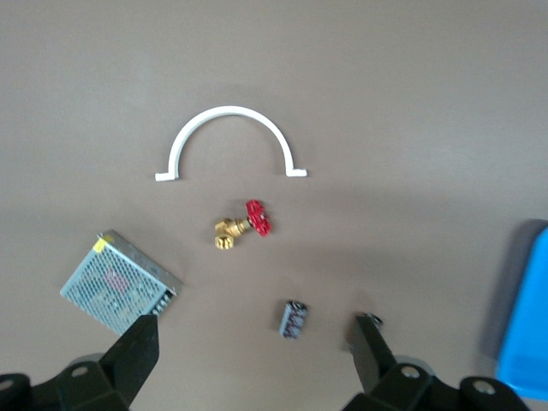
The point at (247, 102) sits 44 cm from the camera.
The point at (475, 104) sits 45 cm from the camera.
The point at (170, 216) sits 47 cm from the camera.
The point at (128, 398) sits 13 cm from the camera.
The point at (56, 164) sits 45 cm from the camera.
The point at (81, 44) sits 43 cm from the camera.
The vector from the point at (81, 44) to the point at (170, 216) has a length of 25 cm.
